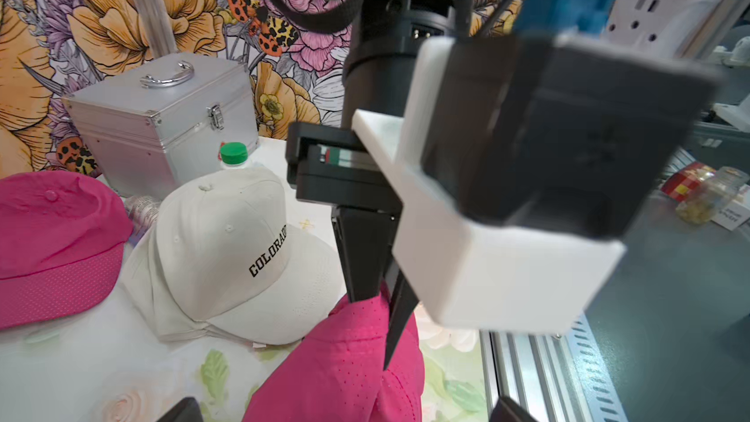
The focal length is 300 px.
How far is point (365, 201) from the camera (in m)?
0.127
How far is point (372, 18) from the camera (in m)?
0.135
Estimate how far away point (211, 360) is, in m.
0.350
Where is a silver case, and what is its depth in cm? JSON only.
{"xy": [162, 120], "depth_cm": 42.2}
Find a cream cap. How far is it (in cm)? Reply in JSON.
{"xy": [227, 255], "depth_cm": 33.9}
